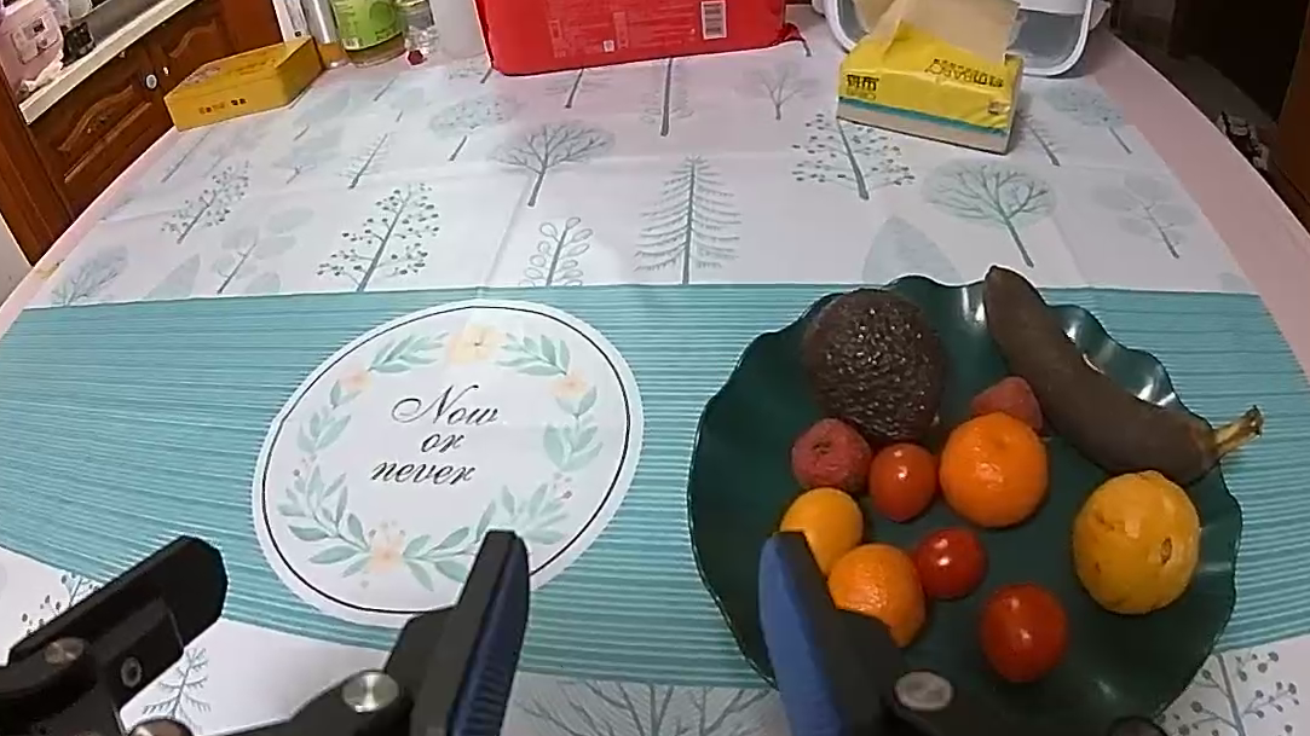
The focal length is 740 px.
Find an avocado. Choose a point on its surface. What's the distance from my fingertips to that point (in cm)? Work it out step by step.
Where the fingertips would meet: at (650, 561), depth ~ 12.9 cm
Avocado: at (872, 365), depth ~ 28.5 cm
Forward = object depth - fingertip depth = 28.5 - 12.9 = 15.6 cm
Right of the fingertips ~ 9.0 cm
Down from the fingertips ~ -3.3 cm
Total distance = sqrt(forward**2 + right**2 + down**2) = sqrt(15.6**2 + 9.0**2 + (-3.3)**2) = 18.3 cm
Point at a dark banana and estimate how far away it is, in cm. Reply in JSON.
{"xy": [1075, 392], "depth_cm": 28.6}
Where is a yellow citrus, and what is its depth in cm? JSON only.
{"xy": [1137, 539], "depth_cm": 21.4}
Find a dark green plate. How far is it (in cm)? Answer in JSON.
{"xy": [1173, 650], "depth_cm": 20.7}
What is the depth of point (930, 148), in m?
0.501
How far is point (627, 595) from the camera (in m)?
0.284
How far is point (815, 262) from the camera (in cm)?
41.8
